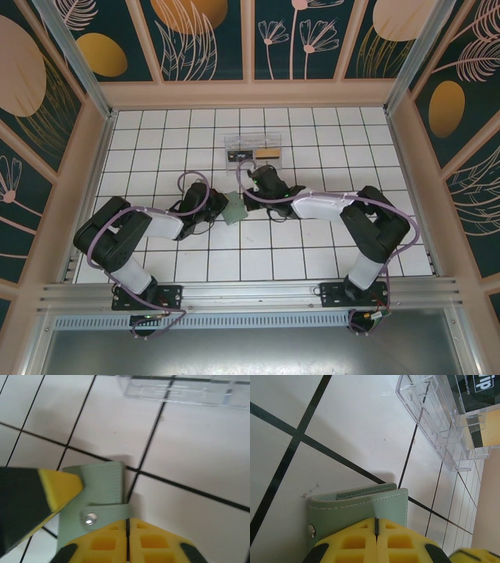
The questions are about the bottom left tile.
| the holder at pixel (98, 481) L-R distance from jaws | 28 mm left. |
| remaining TCP advance to the holder at pixel (98, 481) | 59 mm. |
